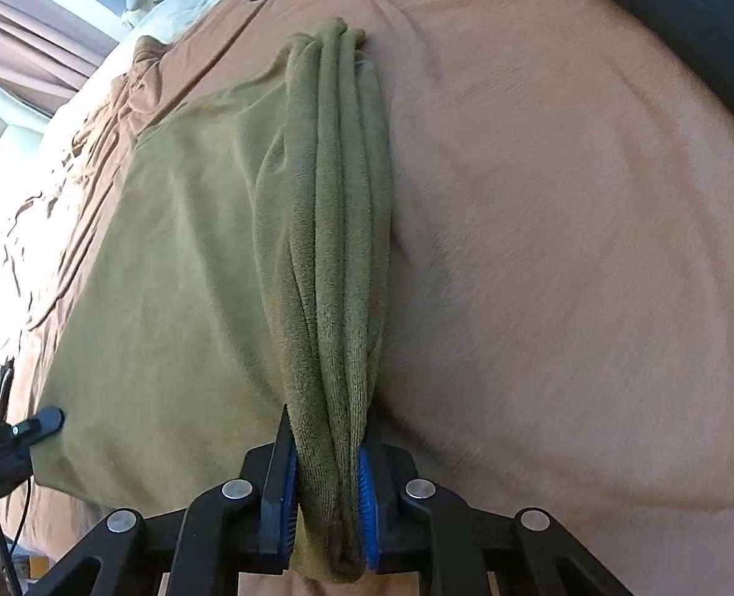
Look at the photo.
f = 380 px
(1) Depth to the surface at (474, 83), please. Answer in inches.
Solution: 6.4 in
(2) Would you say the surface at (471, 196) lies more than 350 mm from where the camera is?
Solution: no
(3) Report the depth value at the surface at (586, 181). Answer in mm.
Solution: 122 mm
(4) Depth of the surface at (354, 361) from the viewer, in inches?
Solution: 4.2 in
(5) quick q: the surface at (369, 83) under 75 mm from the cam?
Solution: no
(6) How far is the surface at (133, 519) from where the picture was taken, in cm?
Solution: 5.9 cm
